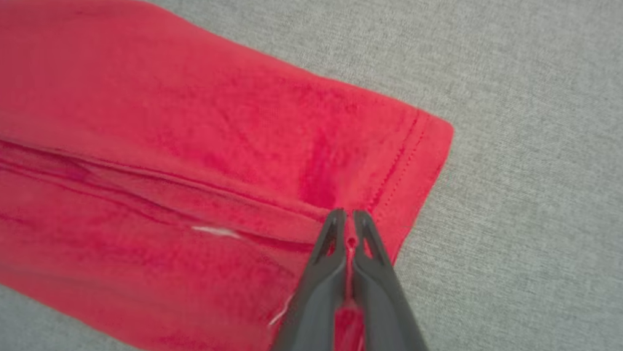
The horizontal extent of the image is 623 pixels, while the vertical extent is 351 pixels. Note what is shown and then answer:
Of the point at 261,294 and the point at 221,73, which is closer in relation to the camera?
the point at 261,294

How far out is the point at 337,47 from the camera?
0.150m

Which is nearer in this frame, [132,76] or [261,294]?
[261,294]

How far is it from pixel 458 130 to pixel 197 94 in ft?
0.396

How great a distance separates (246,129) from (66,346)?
123mm

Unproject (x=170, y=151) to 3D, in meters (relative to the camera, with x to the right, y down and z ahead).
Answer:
(-0.061, -0.010, 0.136)

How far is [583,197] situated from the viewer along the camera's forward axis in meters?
0.126

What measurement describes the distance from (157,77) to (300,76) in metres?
0.066

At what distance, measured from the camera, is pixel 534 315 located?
11.7 centimetres

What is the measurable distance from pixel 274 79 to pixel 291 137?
0.029 meters

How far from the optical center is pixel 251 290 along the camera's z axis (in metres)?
0.122

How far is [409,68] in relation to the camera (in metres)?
0.145

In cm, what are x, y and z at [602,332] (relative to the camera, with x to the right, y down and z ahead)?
(12.6, 6.8, 11.3)

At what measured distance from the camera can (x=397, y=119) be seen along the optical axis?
5.13 inches

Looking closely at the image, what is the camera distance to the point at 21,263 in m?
0.130

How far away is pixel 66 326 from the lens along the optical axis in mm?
132

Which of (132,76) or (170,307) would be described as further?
(132,76)

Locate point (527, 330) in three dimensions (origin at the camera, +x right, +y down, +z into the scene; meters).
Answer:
(0.091, 0.066, 0.116)

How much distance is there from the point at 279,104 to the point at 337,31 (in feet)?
0.165

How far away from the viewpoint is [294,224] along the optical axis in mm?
122

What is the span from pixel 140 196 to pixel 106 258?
0.094 ft
